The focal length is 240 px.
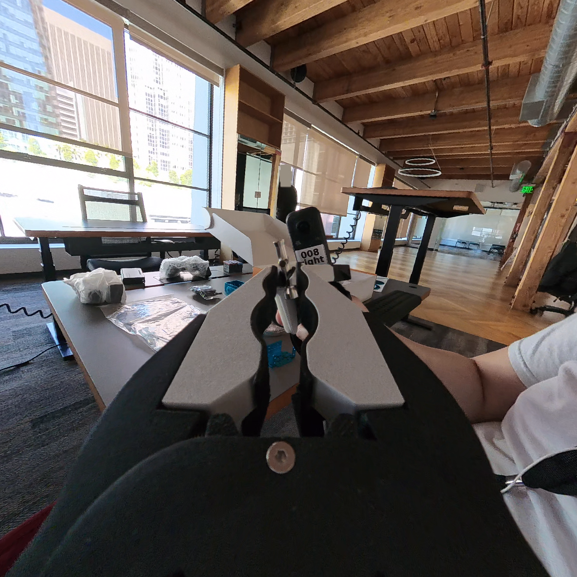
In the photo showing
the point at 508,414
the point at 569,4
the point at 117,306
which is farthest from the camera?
the point at 569,4

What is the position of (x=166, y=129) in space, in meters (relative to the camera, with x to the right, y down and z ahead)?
(-1.714, -2.224, 3.397)

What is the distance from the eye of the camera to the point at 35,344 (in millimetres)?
1531

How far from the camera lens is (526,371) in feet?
1.088

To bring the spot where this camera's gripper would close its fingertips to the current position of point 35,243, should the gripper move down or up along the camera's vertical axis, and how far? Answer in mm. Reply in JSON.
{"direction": "up", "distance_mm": 482}

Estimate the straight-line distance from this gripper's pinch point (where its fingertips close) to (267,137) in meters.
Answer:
4.921

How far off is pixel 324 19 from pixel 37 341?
15.494 feet

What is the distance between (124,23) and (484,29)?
3751 mm

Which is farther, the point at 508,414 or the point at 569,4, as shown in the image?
the point at 569,4

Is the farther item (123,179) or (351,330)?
(123,179)

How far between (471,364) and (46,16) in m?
4.264

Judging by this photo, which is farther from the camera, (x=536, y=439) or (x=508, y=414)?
(x=508, y=414)

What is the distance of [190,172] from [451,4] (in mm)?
3637

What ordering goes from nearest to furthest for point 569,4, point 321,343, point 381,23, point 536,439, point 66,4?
1. point 321,343
2. point 536,439
3. point 569,4
4. point 66,4
5. point 381,23

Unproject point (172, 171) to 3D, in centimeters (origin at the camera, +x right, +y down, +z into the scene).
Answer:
(-172.6, -174.8, 361.5)

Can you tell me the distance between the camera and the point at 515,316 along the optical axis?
3.151m

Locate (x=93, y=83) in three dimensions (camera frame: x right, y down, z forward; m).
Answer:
(-2.189, -2.297, 2.711)

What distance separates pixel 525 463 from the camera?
9.49 inches

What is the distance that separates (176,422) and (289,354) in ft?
1.328

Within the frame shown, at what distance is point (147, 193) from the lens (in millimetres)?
3434

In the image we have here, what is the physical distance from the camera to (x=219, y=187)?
12.951 feet

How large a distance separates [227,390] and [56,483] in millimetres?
1265

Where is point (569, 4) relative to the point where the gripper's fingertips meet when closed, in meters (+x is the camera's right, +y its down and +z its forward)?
(2.210, -2.219, 1.752)

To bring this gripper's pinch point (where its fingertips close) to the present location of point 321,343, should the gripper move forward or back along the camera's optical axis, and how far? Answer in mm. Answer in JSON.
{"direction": "back", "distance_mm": 71}

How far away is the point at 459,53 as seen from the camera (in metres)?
3.373

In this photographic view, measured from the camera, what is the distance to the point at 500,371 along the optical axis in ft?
1.186

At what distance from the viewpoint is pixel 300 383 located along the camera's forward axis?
3.03 inches
